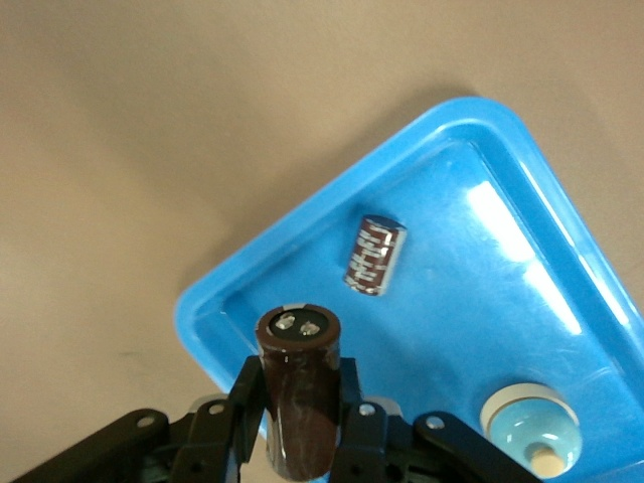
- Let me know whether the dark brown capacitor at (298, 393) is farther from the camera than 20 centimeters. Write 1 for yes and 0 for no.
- 0
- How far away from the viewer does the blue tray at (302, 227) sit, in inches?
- Its depth is about 9.5 inches.
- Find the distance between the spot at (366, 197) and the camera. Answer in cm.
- It's roughly 25.8 centimeters from the lens.
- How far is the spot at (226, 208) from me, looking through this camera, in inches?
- 10.9 inches, roughly.
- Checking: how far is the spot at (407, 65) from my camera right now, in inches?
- The camera is 9.2 inches from the spot at (407, 65).
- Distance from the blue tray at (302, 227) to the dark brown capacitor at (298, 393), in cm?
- ~12.8 centimeters
